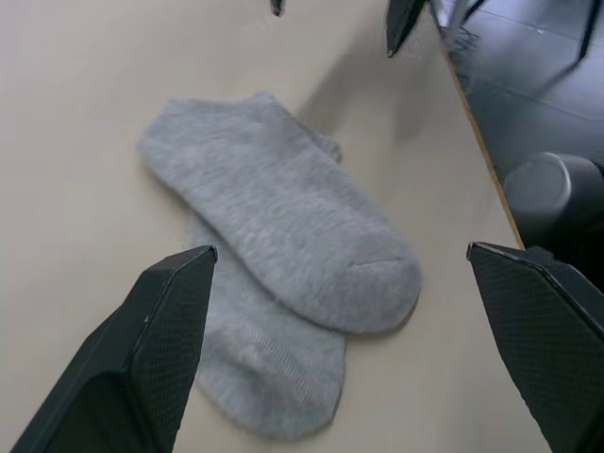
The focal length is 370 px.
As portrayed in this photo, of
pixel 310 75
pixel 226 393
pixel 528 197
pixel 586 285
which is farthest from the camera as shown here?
pixel 528 197

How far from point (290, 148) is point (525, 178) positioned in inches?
12.98

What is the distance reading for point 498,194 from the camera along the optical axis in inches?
8.60

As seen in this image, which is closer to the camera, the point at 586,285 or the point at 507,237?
the point at 586,285

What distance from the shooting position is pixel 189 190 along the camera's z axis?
20.5 cm

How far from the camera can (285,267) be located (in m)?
0.18

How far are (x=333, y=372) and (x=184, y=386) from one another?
9.6 cm

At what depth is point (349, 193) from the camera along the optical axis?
0.21m

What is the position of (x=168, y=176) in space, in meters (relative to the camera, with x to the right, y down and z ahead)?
(-0.075, -0.028, 0.208)

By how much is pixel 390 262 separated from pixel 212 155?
0.394 ft

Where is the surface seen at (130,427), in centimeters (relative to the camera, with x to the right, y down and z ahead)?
(-2.7, 3.2, 5.8)

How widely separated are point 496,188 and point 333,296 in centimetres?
12.6

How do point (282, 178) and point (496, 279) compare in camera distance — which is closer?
point (496, 279)

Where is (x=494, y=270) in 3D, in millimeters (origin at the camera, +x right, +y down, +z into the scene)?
(46, 11, 88)

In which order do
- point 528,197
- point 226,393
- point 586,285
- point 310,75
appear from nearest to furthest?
point 586,285 < point 226,393 < point 310,75 < point 528,197

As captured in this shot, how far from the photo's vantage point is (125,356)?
0.06m

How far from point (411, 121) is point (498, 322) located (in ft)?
0.63

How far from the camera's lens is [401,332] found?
0.17m

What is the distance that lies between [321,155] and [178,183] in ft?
0.28

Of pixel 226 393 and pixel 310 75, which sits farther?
pixel 310 75

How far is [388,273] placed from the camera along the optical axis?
7.10 inches

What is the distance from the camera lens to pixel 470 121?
0.830ft

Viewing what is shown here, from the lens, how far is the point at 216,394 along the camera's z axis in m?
0.15
